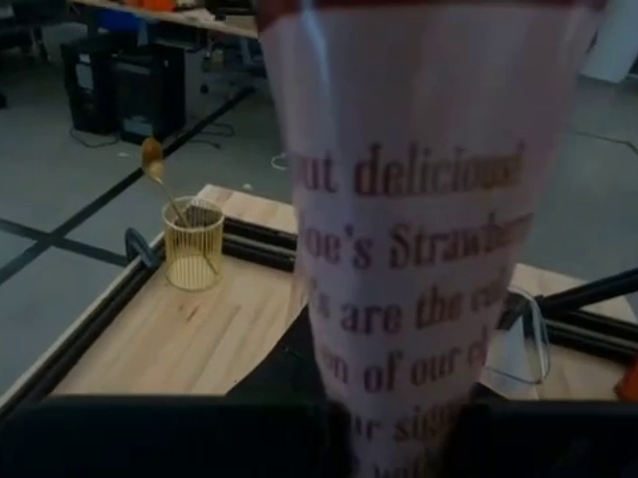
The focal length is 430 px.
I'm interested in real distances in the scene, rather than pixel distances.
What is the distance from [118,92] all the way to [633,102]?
18.707 ft

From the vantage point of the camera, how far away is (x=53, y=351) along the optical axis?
45.8 centimetres

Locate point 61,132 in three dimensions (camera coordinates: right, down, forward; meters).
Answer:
(-1.707, -0.709, 2.778)

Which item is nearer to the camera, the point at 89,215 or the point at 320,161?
the point at 320,161

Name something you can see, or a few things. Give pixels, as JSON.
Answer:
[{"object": "gold wire cup", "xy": [193, 243]}]

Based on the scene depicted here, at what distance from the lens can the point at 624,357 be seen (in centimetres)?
61.6

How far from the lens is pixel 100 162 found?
2.554m

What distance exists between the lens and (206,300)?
57.8 centimetres

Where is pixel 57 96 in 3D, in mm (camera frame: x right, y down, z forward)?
(-1994, -1089, 3194)

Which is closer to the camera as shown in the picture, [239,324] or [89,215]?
[239,324]

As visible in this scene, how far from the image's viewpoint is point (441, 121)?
0.165ft

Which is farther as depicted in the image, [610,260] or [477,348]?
[610,260]

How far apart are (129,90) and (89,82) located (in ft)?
0.847

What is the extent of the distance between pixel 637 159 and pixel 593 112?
1230 millimetres

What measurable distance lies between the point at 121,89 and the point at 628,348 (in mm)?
2852

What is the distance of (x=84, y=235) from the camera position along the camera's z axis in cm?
198.5

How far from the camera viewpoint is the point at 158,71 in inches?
103.20

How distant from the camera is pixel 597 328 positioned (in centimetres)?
64.2
